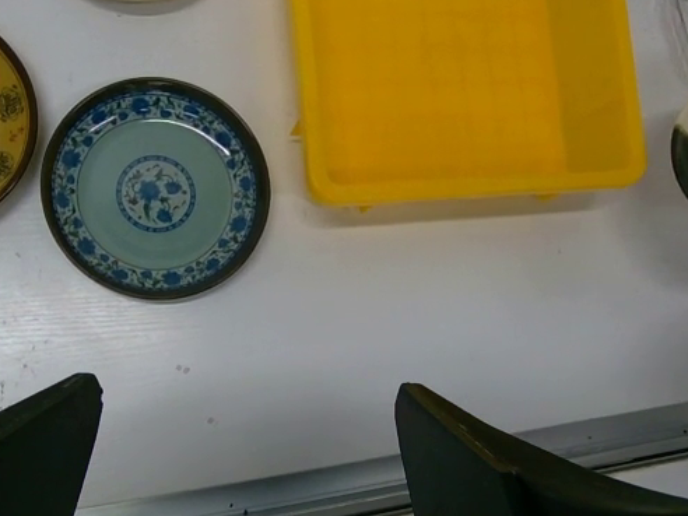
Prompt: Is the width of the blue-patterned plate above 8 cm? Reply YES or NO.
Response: YES.

